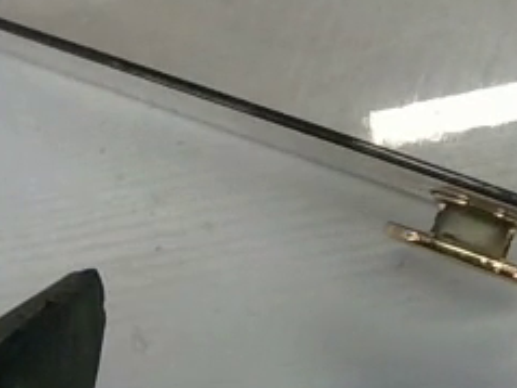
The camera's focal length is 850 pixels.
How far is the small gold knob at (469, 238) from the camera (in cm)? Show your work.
True span ≈ 1.5 cm
Endpoints: (461, 261), (484, 200)
Span in the image = √((484 − 461)² + (261 − 200)²) = 65 px
Depth = focal length × true span ÷ span in the image = 850 × 1.5 ÷ 65 = 19.6 cm
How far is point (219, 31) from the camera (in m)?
0.25
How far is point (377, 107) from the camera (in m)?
0.24
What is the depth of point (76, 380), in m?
0.13
